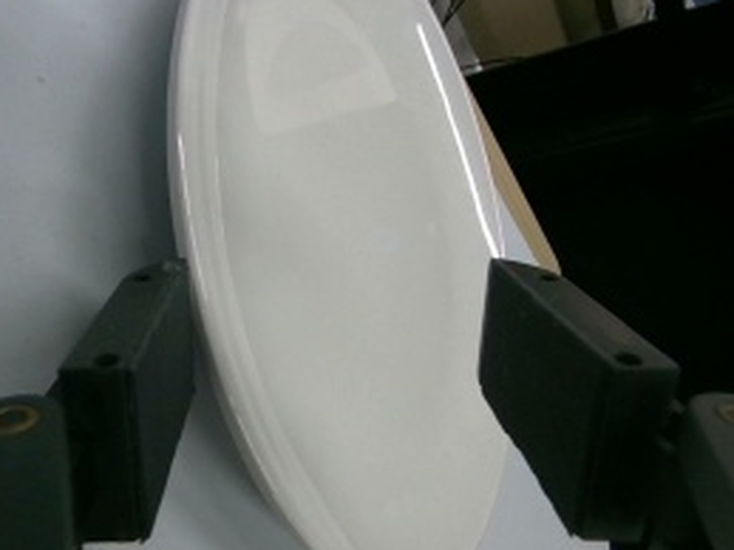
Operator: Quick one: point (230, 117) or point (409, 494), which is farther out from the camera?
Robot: Point (409, 494).
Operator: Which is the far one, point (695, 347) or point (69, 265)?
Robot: Point (695, 347).
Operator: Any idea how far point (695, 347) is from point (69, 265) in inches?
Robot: 47.8 in.
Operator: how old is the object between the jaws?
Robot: can't tell its age from the photo
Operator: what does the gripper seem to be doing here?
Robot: looks like grasping or about to grasp a dish
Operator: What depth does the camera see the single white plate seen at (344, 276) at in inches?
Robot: 7.2 in.
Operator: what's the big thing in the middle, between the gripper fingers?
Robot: a white oval plate
